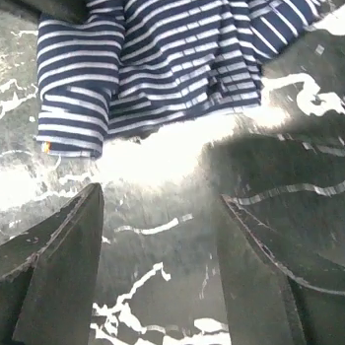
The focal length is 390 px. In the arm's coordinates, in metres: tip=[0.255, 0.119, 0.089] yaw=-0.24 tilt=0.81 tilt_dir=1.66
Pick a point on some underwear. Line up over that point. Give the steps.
Underwear: at (164, 31)
Where the gripper would land: (202, 170)
Gap right in the picture ≈ -0.015 m
Gap up in the picture ≈ 0.077 m
Picture right, in the arm's axes = (cos(yaw), sin(yaw)) = (cos(-0.24), sin(-0.24)) = (0.971, -0.238)
Picture up, in the arm's axes = (-sin(yaw), cos(yaw)) = (0.238, 0.971)
Move = gap right * picture right + gap up * picture up = -0.015 * (0.971, -0.238) + 0.077 * (0.238, 0.971) = (0.004, 0.078) m
Goal = tip + move = (0.255, 0.119) + (0.004, 0.078) = (0.259, 0.197) m
Length of the move = sqrt(0.004^2 + 0.078^2) = 0.078 m
Lined up before moving (within 0.02 m)? 0.078 >= 0.02, so no
